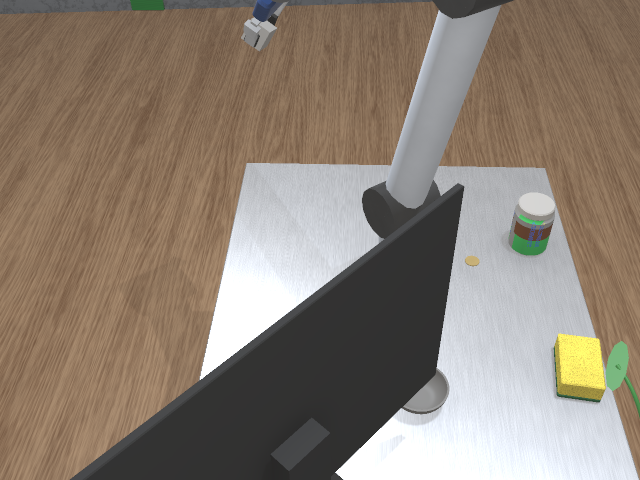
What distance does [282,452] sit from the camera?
0.655 meters

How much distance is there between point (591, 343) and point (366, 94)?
6.376 feet

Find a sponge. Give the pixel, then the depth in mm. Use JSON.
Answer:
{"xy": [579, 368], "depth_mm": 1018}

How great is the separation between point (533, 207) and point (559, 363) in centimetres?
28.4

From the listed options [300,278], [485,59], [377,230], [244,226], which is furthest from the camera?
[485,59]

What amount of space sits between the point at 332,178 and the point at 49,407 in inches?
37.64

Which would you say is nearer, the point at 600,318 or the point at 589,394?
the point at 589,394

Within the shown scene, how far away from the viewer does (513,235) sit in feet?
4.045

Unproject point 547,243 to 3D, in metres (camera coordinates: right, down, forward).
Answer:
(0.402, 0.006, 1.238)

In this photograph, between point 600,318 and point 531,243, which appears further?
point 600,318

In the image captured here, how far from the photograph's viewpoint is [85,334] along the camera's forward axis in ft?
6.347

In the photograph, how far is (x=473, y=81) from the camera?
2893mm

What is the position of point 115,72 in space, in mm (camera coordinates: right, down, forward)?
(-877, -718, 3004)

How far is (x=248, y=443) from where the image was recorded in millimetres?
615

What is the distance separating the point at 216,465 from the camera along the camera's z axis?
1.942 feet

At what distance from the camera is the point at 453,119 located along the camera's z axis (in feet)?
2.998

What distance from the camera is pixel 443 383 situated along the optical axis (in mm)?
1019

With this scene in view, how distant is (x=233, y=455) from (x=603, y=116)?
2470 mm
